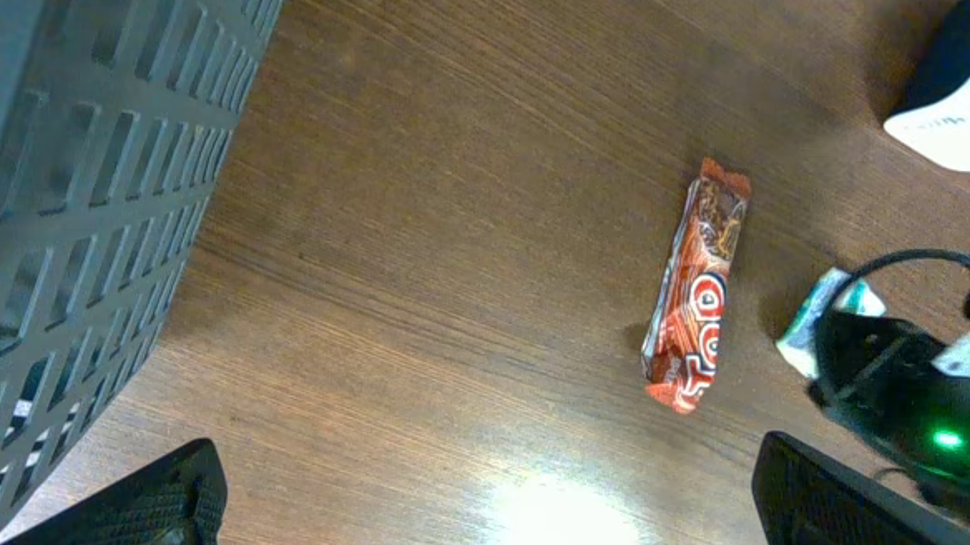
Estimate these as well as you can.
The approach-axis offset between the TCP and the grey slatted basket located at (x=95, y=173) is 0.07 m.
In the gripper's frame, the grey slatted basket located at (x=95, y=173) sits relative to its pointing line, up or down, at 0.03 m up.
Measured left/right from the fingertips, the grey slatted basket located at (x=95, y=173) sits 0.10 m left.
